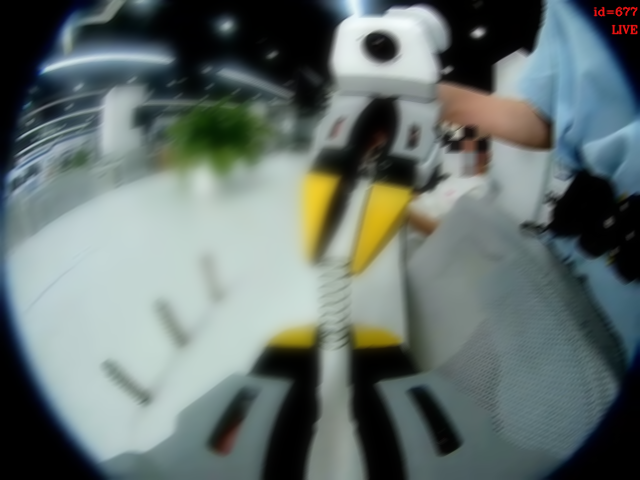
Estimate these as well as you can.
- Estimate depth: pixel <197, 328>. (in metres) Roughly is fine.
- about 0.18 m
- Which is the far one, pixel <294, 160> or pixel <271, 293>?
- pixel <294, 160>
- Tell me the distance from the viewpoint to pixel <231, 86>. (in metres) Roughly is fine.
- about 4.21 m
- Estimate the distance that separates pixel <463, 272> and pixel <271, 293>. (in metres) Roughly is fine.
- about 0.24 m
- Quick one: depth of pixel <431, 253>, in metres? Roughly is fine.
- about 0.28 m
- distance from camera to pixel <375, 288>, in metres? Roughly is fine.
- about 0.28 m
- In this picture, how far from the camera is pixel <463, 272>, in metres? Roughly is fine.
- about 0.21 m
